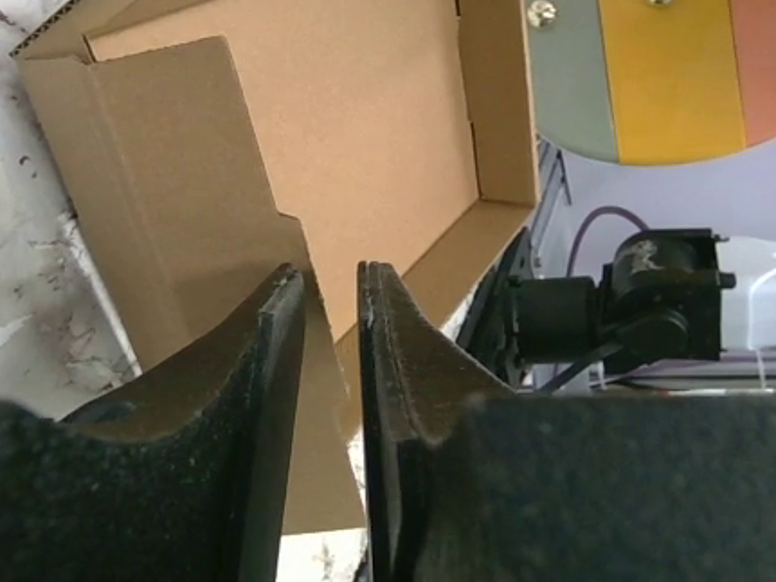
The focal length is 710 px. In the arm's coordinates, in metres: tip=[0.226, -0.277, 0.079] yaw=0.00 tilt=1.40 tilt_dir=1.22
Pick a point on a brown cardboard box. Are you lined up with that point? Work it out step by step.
Brown cardboard box: at (292, 81)
Where the gripper would land if it went straight down: (132, 296)
Gap right in the image: about 0.031 m
Gap up in the image: about 0.066 m
Image right, in the arm's axes = (cos(yaw), sin(yaw)) = (cos(0.00), sin(0.00)) = (1.000, 0.000)
Image up, in the arm's axes = (-sin(yaw), cos(yaw)) = (0.000, 1.000)
Move = gap right * image right + gap up * image up = 0.031 * (1.000, 0.000) + 0.066 * (0.000, 1.000) = (0.031, 0.066) m
New position = tip + move = (0.226, -0.277) + (0.031, 0.066) = (0.257, -0.211) m
Length of the move = sqrt(0.031^2 + 0.066^2) = 0.073 m
Lined up (within 0.02 m)? 0.073 >= 0.02, so no
